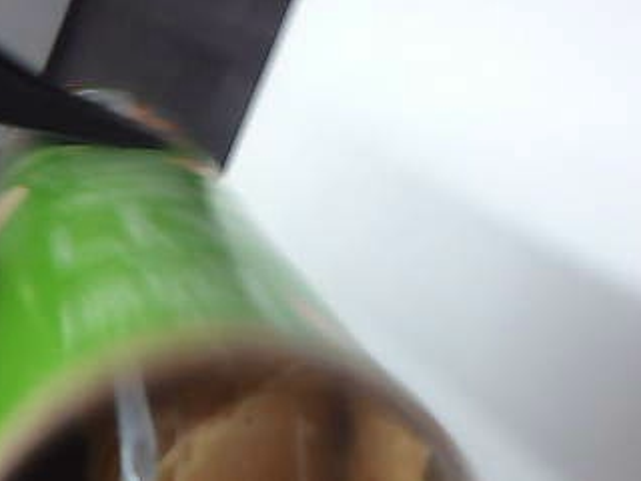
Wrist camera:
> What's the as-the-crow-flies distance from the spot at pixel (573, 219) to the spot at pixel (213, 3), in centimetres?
198.3 centimetres
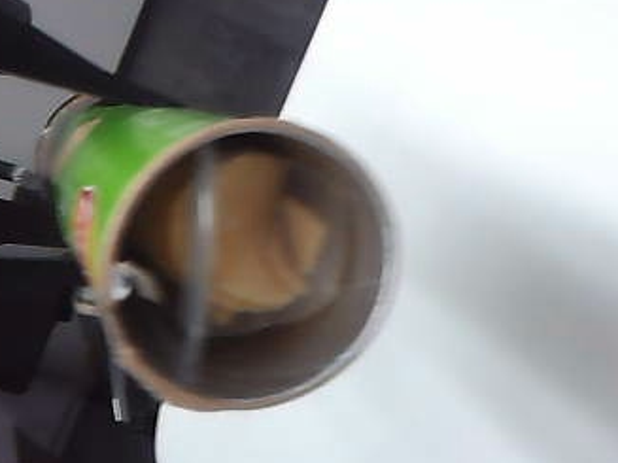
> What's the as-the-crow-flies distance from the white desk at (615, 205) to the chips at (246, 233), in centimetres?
18.4 centimetres
